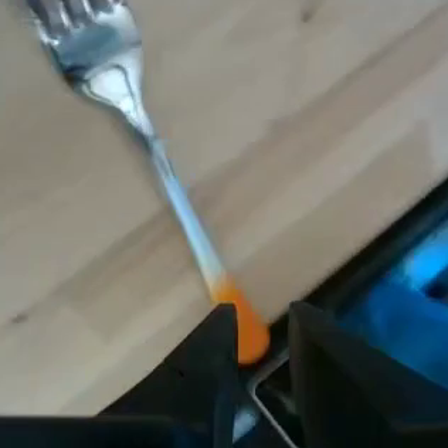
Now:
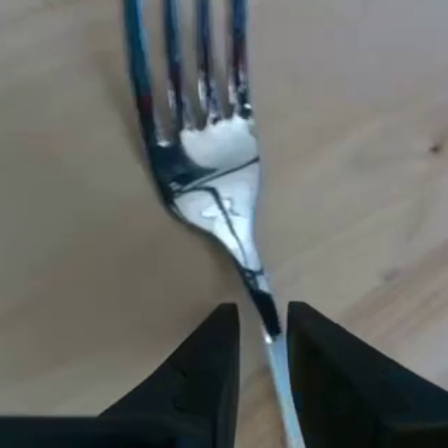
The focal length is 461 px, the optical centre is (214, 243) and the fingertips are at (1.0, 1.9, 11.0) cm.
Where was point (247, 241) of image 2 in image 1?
[141, 112]
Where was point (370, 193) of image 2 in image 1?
[249, 60]
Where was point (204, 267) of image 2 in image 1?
[108, 133]
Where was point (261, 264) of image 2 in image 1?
[154, 131]
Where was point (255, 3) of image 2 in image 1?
out of view
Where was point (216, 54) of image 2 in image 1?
out of view
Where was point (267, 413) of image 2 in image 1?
[176, 240]
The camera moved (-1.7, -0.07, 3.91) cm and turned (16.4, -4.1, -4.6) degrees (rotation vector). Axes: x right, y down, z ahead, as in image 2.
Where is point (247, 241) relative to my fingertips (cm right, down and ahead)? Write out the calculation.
In image 1: (141, 112)
Lens distortion: small
With the camera's turn undone = (141, 112) rotated by (-16.4, 4.1, 4.6) degrees = (182, 244)
Disparity in x = 182 - 247 = -65 px
Pixels from centre = 182 - 214 = -32 px
Depth = (focal length * move right - pixels from centre * move ahead) / disparity = (461 * (-1.7) - (-32) * 3.91) / (-65) = (-783.7 - (-125.12)) / (-65) = -658.58 / (-65) = 10.1 cm
Right of the camera = (x - centre x) * depth / focal length = (247 - 214) * 10.1 / 461 = 0.7 cm
Down from the camera = (y - centre y) * depth / focal length = (241 - 243) * 10.1 / 461 = 0.0 cm
Offset = (right, down, depth) - fingertips = (0.7, 0.0, 10.1) - (1.0, 1.9, 11.0) = (-0.3, -1.9, -0.9) cm
Between the fingers? no
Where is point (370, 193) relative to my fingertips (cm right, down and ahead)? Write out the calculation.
In image 1: (249, 60)
Lens distortion: small
With the camera's turn undone = (249, 60) rotated by (-16.4, 4.1, 4.6) degrees = (288, 204)
Disparity in x = 288 - 370 = -82 px
Pixels from centre = 288 - 214 = 74 px
Depth = (focal length * move right - pixels from centre * move ahead) / disparity = (461 * (-1.7) - 74 * 3.91) / (-82) = (-783.7 - 289.34) / (-82) = -1073.04 / (-82) = 13.1 cm
Right of the camera = (x - centre x) * depth / focal length = (370 - 214) * 13.1 / 461 = 4.4 cm
Down from the camera = (y - centre y) * depth / focal length = (193 - 243) * 13.1 / 461 = -1.4 cm
Offset = (right, down, depth) - fingertips = (4.4, -1.4, 13.1) - (1.0, 1.9, 11.0) = (3.4, -3.3, 2.1) cm
Between the fingers? no
